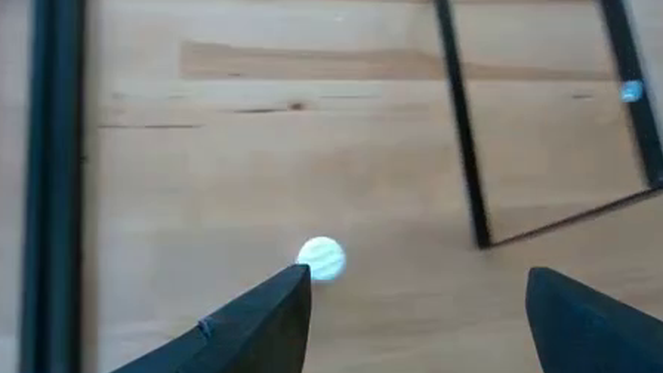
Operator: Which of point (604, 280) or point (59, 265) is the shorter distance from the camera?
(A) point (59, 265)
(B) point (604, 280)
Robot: A
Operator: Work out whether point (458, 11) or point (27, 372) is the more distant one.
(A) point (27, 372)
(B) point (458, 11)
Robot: B
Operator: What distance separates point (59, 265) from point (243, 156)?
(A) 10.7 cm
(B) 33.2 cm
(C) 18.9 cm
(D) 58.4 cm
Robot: A
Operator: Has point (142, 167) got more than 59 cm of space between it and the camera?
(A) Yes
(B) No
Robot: B
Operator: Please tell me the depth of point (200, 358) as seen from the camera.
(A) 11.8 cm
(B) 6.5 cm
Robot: B
